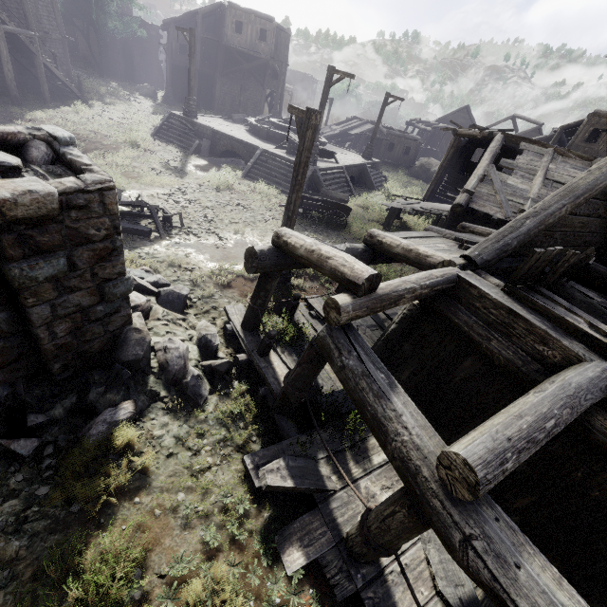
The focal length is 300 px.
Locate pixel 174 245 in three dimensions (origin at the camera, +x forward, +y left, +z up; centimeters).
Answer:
(1005, 426, 193)

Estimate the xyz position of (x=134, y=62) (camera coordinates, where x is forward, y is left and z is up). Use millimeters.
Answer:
(37250, 20779, 29625)

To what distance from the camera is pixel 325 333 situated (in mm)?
4211

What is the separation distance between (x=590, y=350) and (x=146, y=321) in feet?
23.9

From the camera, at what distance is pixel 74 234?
379 centimetres

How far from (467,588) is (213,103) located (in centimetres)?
4298

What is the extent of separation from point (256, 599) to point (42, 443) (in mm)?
3558

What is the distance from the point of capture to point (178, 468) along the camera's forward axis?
454 centimetres

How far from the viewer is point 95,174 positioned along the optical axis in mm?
3812

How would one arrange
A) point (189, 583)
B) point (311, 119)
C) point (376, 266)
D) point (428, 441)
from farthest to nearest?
point (376, 266)
point (311, 119)
point (189, 583)
point (428, 441)

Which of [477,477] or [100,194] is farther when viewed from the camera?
[100,194]

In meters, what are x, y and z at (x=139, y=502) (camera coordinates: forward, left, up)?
(3.99, 2.15, -2.61)

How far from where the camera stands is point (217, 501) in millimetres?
4289

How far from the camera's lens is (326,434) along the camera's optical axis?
537cm

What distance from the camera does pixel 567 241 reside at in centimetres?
678

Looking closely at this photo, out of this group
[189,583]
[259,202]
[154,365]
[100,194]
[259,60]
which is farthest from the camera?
[259,60]

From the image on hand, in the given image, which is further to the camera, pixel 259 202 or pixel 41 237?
pixel 259 202

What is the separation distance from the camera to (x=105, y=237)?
4.15 m

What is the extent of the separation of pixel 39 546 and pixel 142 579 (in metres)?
1.21

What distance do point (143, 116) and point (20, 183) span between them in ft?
92.6

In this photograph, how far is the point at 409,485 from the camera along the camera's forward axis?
308 centimetres

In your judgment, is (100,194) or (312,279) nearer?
(100,194)

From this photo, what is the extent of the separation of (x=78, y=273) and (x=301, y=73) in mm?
90205
